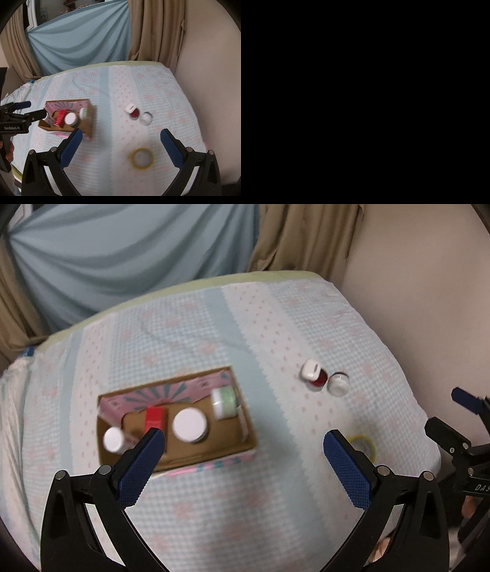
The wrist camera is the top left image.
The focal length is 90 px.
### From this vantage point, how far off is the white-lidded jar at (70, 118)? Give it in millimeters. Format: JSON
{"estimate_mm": 414}

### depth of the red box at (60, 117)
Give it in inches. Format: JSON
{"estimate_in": 17.3}

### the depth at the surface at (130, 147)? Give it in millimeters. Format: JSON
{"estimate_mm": 378}

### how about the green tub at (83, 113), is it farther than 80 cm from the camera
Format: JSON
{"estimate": false}

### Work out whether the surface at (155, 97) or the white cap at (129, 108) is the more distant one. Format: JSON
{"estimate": "surface at (155, 97)"}

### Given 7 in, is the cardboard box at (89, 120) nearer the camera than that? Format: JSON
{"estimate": false}

